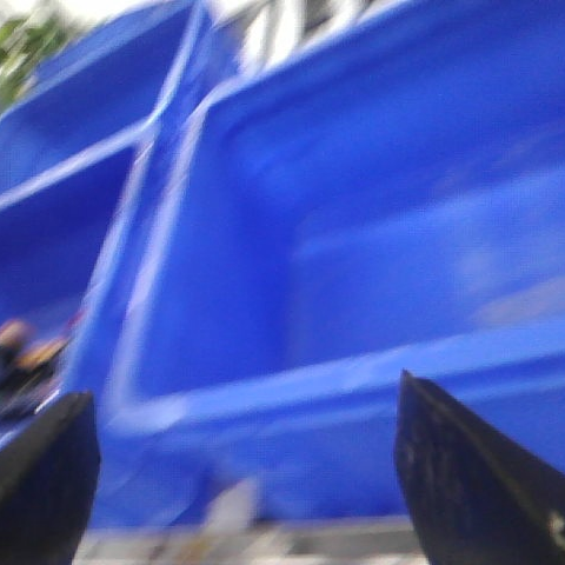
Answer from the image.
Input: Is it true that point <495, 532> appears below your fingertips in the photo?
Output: Yes
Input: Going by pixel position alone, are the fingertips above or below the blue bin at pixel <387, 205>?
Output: Below
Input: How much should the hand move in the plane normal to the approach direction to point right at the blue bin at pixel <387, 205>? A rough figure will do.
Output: Right 13 cm / down 6 cm
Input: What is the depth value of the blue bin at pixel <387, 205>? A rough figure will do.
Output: About 53 cm
